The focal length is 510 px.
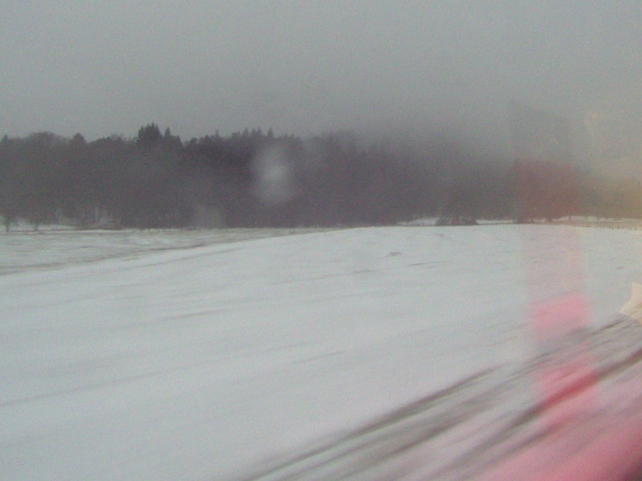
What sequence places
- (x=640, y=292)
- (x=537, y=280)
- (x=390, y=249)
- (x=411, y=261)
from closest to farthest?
1. (x=640, y=292)
2. (x=537, y=280)
3. (x=411, y=261)
4. (x=390, y=249)

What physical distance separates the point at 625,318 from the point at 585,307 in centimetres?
149

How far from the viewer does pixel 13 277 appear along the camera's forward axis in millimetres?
16536

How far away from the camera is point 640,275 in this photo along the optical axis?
55.2 feet

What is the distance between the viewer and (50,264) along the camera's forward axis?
1967cm

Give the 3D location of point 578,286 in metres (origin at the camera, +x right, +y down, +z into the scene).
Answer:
(7.32, 1.23, 15.13)

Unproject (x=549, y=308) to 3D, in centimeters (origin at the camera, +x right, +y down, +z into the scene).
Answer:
(488, 138, 1135)

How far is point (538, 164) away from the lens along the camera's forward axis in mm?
3964

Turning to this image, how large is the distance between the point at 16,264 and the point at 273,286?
12534mm

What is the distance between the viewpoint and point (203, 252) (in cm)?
2645

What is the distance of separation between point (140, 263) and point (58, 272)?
11.4 feet

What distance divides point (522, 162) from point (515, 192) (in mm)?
226

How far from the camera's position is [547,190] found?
12.9ft

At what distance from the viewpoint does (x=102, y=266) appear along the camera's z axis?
20.1m

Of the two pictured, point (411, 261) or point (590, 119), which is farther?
point (411, 261)

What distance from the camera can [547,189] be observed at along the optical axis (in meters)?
3.94

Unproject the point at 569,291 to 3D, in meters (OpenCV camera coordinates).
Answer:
(6.53, 1.28, 13.94)

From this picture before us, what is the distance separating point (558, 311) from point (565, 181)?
25.3 feet

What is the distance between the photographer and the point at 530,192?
13.0 feet

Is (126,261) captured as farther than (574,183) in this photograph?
Yes

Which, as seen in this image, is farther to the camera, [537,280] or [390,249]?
[390,249]

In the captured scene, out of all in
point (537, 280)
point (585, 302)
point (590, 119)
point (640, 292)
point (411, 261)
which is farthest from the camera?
point (411, 261)

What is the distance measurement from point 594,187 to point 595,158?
0.24 metres
